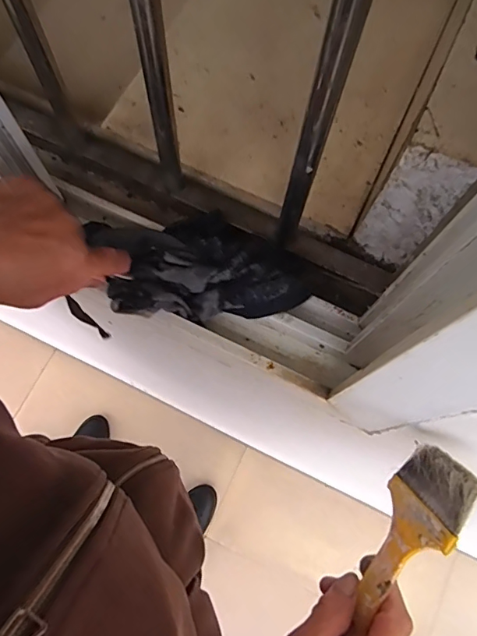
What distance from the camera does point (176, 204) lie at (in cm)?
48.7

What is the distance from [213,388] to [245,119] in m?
0.857

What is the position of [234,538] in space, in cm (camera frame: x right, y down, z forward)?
(-0.9, 55.9, 119.8)

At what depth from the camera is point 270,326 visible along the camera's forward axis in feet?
1.394

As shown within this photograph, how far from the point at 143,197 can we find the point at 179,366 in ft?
2.667

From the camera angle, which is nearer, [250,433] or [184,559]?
[184,559]

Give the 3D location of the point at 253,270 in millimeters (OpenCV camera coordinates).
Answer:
(13, -39, 390)

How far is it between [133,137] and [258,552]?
1.046 m

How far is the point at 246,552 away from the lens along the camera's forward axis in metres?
1.188

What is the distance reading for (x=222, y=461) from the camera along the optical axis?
1250 mm

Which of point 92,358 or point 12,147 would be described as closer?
point 12,147

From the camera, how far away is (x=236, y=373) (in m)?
1.251

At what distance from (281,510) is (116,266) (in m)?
1.013

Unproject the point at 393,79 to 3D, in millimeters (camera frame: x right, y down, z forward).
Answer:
(174, -267, 529)

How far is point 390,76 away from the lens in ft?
1.749

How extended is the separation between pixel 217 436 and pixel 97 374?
0.362 meters

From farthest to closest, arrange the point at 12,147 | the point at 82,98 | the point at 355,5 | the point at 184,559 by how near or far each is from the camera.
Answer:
the point at 82,98, the point at 184,559, the point at 12,147, the point at 355,5

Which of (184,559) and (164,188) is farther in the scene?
(164,188)

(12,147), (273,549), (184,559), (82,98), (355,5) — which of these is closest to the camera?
(355,5)

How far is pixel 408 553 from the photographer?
30.9 cm

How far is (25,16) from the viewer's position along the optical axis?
34.2 centimetres

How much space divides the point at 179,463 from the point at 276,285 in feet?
3.193

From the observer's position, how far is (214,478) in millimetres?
1245
